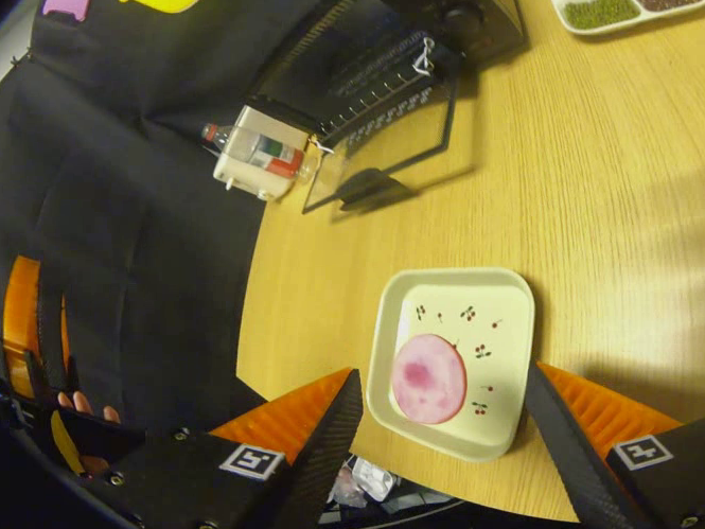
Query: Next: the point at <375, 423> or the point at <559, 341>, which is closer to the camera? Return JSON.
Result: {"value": "point at <559, 341>"}
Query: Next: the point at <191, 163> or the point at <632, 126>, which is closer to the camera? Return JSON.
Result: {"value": "point at <632, 126>"}
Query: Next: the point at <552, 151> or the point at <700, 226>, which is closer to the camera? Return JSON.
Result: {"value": "point at <700, 226>"}
